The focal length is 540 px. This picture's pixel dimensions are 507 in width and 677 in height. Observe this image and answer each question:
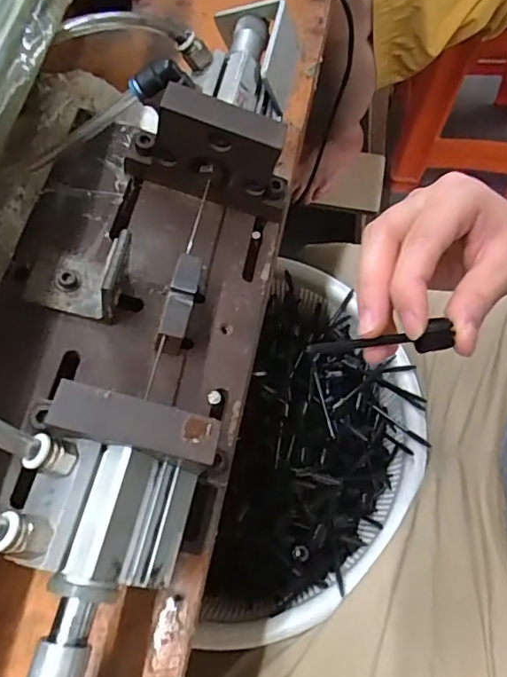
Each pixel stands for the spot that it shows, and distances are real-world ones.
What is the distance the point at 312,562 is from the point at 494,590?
6.17 inches

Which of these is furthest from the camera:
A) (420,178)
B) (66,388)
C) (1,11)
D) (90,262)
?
(420,178)

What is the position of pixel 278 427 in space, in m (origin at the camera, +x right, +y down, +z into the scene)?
(0.023, 0.079, 0.493)

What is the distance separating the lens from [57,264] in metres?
0.314

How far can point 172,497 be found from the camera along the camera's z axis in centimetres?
25.3

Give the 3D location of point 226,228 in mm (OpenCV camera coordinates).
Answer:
(-18, -73, 356)

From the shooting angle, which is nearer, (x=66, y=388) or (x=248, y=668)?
(x=66, y=388)

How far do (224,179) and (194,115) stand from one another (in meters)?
0.052

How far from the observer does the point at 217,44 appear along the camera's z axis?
0.504m

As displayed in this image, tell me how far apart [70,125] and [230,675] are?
0.429m

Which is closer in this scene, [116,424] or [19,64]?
[116,424]

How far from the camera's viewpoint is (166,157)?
0.331 metres

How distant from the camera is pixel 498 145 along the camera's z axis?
44.19 inches

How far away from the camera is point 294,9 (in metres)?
0.478

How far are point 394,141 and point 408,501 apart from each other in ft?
3.091

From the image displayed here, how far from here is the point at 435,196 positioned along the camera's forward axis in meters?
0.248

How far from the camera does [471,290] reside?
23.9 centimetres

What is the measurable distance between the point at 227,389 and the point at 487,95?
1340 millimetres

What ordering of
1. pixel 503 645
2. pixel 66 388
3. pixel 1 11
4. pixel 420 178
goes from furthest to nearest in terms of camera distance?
pixel 420 178 > pixel 503 645 > pixel 1 11 > pixel 66 388

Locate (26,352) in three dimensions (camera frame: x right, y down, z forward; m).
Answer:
(-0.121, 0.007, 0.300)

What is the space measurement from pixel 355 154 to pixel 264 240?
2.656 ft

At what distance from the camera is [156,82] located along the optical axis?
301 millimetres

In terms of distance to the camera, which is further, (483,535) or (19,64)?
(483,535)
